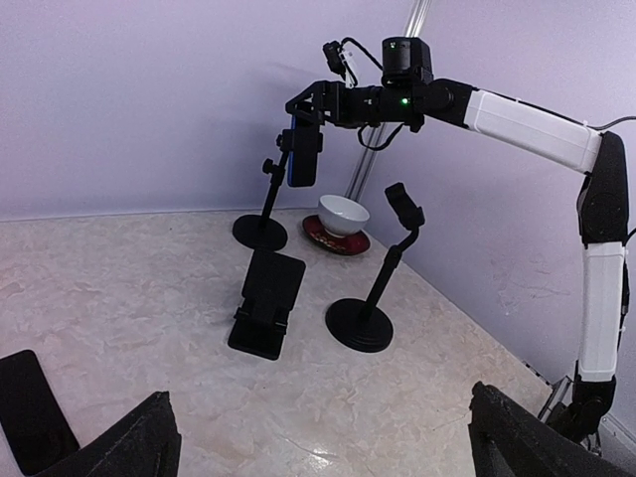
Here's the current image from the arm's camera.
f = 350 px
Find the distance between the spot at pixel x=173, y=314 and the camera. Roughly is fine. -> around 0.45 m
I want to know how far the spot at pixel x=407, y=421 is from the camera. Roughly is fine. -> around 0.41 m
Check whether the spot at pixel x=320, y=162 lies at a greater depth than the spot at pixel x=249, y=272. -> yes
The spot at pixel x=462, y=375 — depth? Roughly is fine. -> around 0.51 m
